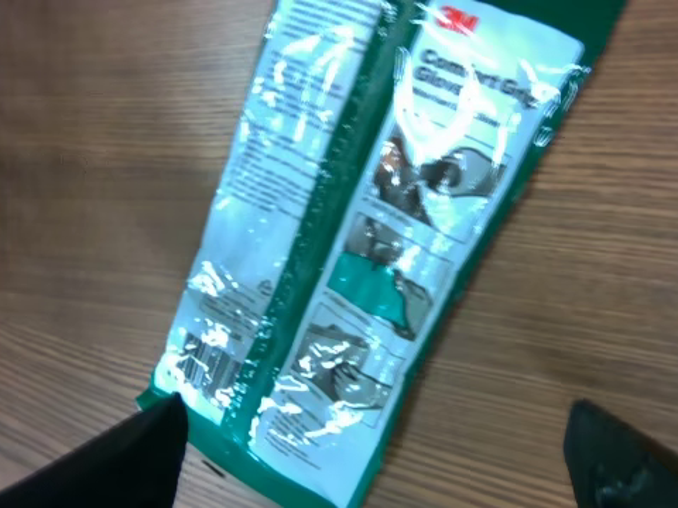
The spot at pixel (660, 487) vs the spot at pixel (478, 383): is the first one nearer the camera? Return a boolean. true
The spot at pixel (75, 226) vs the spot at pixel (493, 472): is the first one nearer the camera? Return a boolean. false
The spot at pixel (596, 175) vs the spot at pixel (202, 257): is the first one nearer the camera? Return a boolean. true
Looking at this photo, what's the depth of the spot at pixel (394, 216), in millimeters? No need to be exact. Say it as you would aloud. one hundred ninety-four millimetres
How far is the spot at pixel (394, 216) located from the spot at pixel (478, 383), in millimeters? No need to be exact. Say it as you would aloud. eighty-four millimetres
